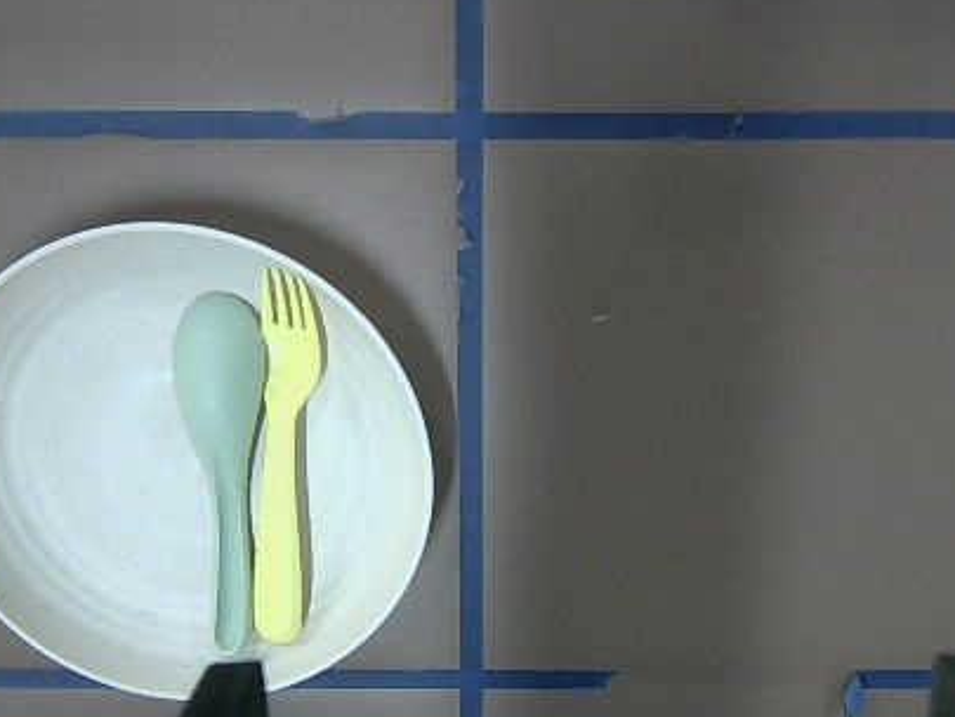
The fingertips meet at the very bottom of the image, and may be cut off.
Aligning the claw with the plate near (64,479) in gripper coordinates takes 20.3 centimeters left and 4.8 centimeters down.
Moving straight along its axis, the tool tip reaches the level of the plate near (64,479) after 28.5 centimeters.
